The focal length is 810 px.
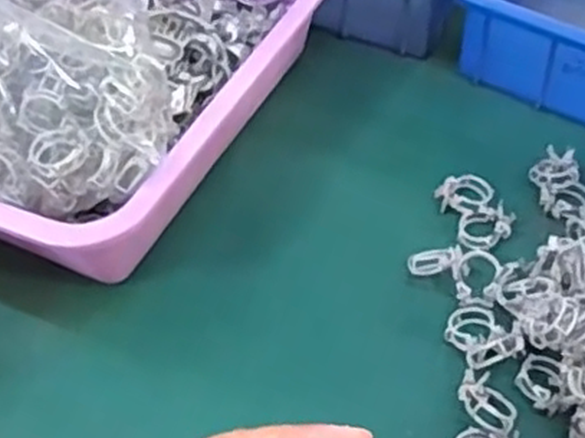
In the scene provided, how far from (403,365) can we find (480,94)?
0.224 metres

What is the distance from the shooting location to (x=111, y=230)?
39.0cm

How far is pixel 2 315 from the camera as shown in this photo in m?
0.452

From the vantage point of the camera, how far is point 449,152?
0.525m

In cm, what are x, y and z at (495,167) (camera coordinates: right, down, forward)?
(12.8, -3.3, 51.1)

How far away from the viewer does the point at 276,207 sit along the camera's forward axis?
1.639ft

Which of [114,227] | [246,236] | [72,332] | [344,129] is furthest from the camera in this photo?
[344,129]

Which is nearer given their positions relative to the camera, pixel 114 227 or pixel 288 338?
pixel 114 227

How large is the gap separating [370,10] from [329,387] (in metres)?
0.281

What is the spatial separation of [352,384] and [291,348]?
4.1 centimetres

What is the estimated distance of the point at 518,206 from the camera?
0.487 metres

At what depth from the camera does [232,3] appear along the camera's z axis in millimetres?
582

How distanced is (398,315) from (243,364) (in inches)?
3.51

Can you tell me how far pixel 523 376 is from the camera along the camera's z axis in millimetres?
403

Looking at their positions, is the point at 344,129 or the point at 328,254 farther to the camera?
the point at 344,129

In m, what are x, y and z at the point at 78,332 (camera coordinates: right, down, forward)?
(-0.116, 0.062, 0.440)

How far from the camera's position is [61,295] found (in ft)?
1.495

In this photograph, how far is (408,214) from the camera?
492 mm

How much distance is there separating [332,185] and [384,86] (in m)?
0.104

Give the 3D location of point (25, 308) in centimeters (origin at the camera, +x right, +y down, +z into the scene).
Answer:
(-14.9, 5.0, 45.3)

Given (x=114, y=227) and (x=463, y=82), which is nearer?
(x=114, y=227)

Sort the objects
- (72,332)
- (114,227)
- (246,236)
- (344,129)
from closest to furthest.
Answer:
(114,227)
(72,332)
(246,236)
(344,129)

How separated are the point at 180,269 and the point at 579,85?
279mm
